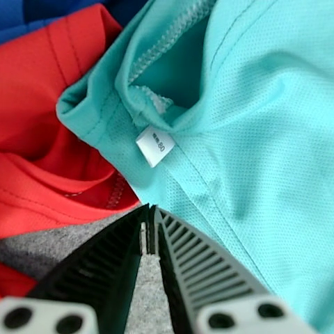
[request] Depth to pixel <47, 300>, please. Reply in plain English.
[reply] The depth is 3.1 in.
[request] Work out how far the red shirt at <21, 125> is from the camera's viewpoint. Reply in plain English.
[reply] I'd say 4.6 in.
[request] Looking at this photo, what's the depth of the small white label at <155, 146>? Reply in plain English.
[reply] 4.8 in.
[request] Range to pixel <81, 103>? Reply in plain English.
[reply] Roughly 3.9 in.
